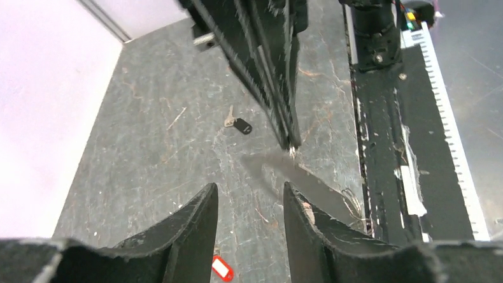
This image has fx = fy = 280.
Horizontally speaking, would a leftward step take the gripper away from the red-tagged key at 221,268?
No

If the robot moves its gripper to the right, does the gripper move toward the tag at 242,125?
No

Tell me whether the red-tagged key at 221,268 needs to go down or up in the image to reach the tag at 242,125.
Up

